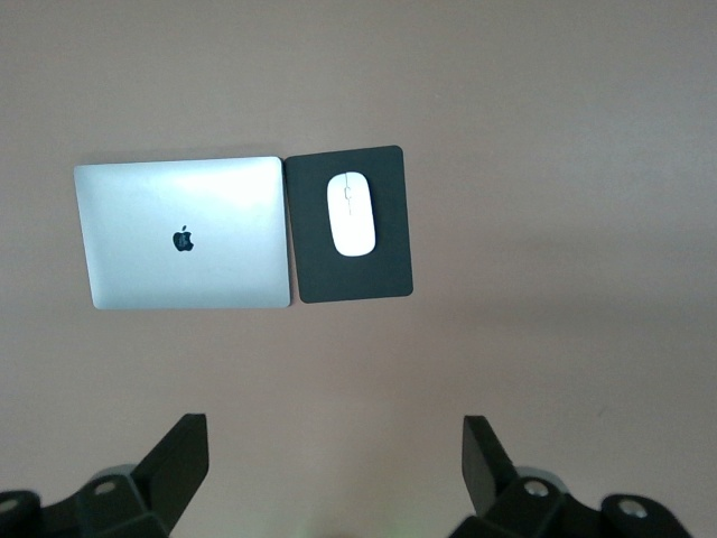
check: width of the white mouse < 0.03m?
No
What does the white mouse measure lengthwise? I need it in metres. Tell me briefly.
At full length, the white mouse measures close to 0.112m.
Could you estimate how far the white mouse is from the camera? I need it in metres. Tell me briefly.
The camera is separated from the white mouse by 0.584m.
